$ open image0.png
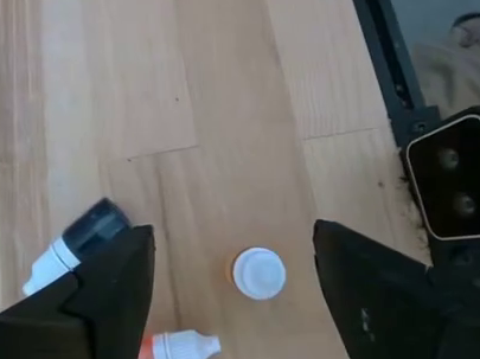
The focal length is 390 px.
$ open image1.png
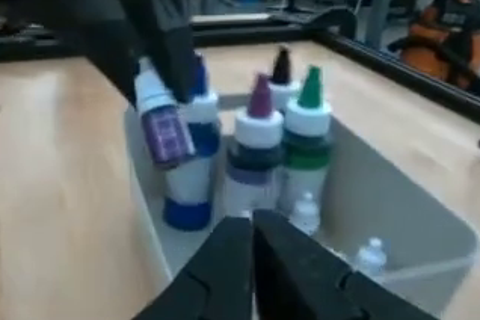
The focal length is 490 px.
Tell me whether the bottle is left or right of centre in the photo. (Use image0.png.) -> Left.
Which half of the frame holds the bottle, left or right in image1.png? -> Left.
